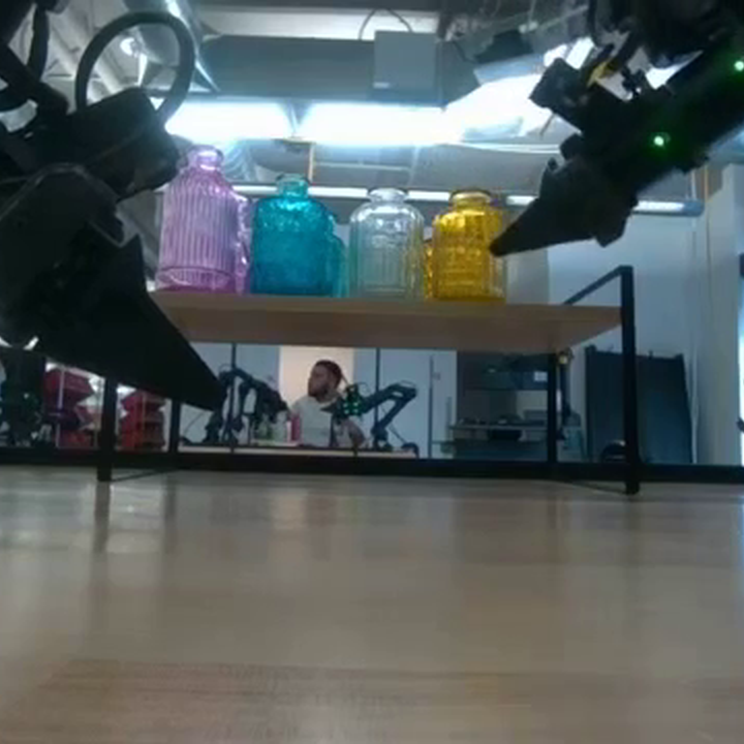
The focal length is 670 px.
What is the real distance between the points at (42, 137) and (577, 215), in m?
0.29
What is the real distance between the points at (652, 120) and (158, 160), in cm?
31.4
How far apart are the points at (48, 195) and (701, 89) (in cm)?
39.1
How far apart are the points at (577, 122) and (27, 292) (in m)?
0.37
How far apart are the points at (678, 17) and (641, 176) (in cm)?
9.7
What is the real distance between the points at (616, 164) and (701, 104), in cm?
5.8
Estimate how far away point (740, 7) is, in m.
0.43
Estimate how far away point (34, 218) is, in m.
0.21
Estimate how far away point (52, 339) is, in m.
0.25
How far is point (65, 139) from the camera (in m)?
0.28
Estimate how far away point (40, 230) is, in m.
0.21
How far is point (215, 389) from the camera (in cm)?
29.7
